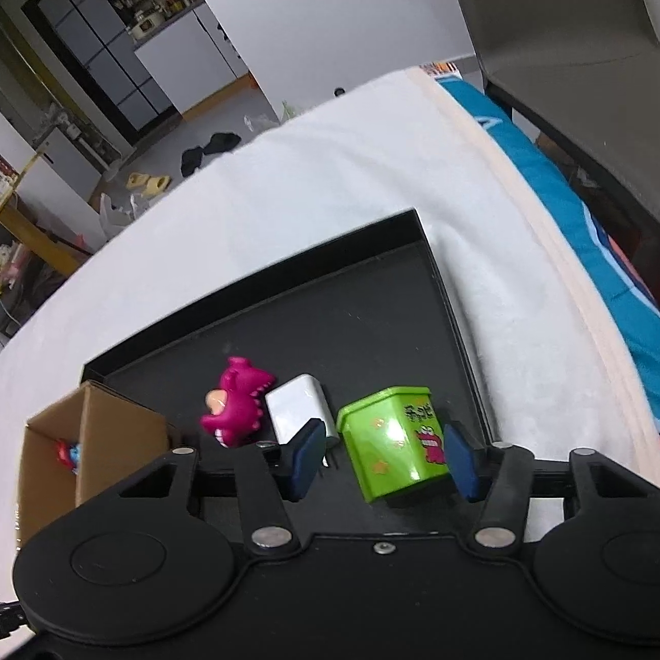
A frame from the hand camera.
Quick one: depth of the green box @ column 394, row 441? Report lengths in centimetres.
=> 17.4
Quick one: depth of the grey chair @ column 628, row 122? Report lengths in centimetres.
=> 31.1
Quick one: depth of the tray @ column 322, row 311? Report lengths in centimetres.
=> 27.9
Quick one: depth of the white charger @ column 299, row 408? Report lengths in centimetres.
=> 23.0
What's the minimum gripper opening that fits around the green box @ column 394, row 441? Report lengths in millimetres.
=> 48
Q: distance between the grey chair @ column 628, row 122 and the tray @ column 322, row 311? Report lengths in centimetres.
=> 38.9
